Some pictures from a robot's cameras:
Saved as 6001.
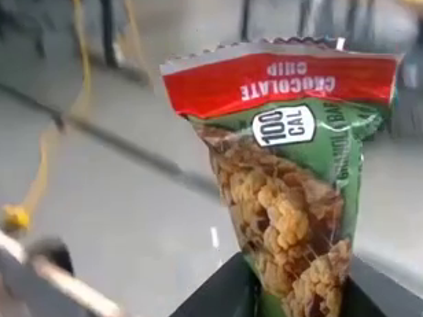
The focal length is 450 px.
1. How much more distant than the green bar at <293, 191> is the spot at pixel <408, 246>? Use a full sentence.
Relative to the camera, the spot at pixel <408, 246> is deeper than the green bar at <293, 191> by 1.99 m.
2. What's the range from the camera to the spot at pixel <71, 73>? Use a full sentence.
Relative to the camera, the spot at pixel <71, 73> sits at a depth of 3.39 m.
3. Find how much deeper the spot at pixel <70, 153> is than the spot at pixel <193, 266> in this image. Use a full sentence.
The distance from the camera to the spot at pixel <70, 153> exceeds that to the spot at pixel <193, 266> by 0.66 m.
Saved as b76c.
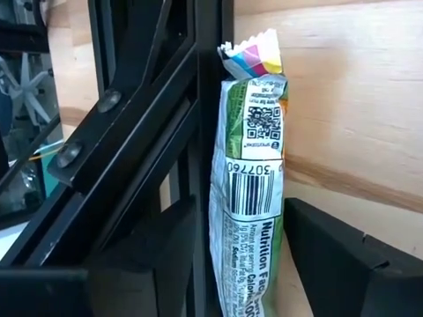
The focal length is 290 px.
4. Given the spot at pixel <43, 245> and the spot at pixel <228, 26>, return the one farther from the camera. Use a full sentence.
In terms of distance to the camera, between the spot at pixel <43, 245> and the spot at pixel <228, 26> the larger belongs to the spot at pixel <228, 26>.
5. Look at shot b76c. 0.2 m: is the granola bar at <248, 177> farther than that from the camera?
no
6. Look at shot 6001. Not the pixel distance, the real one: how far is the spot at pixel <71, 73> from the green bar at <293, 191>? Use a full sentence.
The segment joining the spot at pixel <71, 73> and the green bar at <293, 191> has a length of 3.51 m.
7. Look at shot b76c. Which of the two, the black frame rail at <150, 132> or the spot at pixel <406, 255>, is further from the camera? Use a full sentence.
Of the black frame rail at <150, 132> and the spot at pixel <406, 255>, the more distant from the viewpoint is the black frame rail at <150, 132>.
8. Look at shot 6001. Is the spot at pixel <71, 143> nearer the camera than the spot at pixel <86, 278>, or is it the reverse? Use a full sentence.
The nearer to the camera, of the spot at pixel <71, 143> and the spot at pixel <86, 278>, is the spot at pixel <86, 278>.
